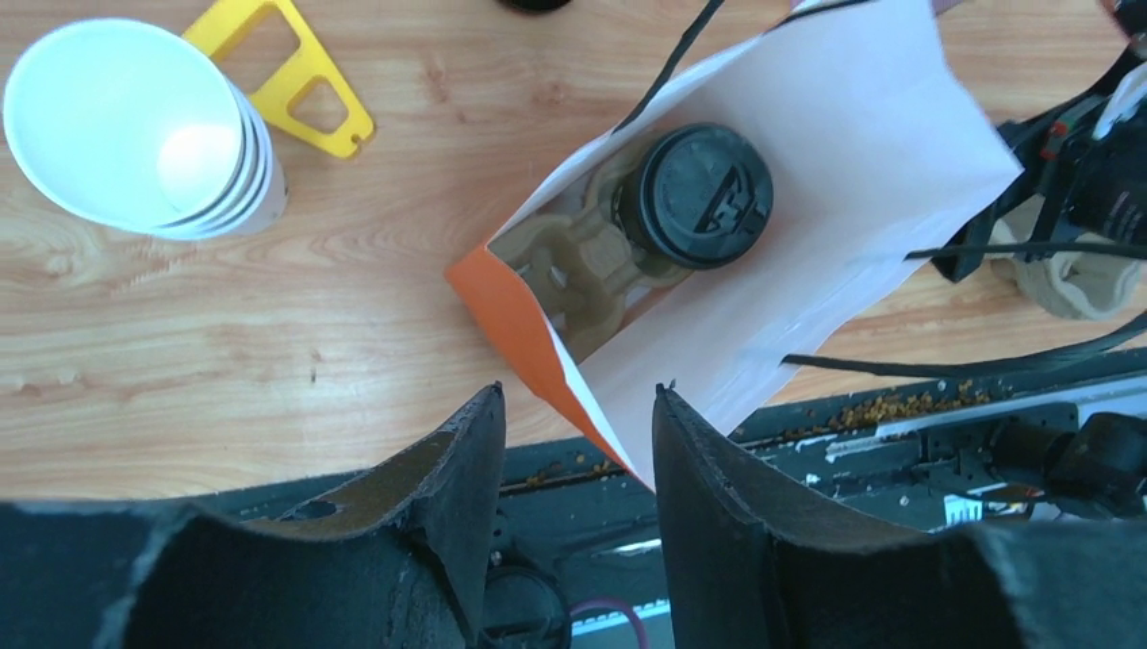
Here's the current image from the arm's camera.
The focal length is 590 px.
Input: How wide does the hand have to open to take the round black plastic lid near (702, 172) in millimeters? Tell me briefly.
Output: That'd be about 84 millimetres.
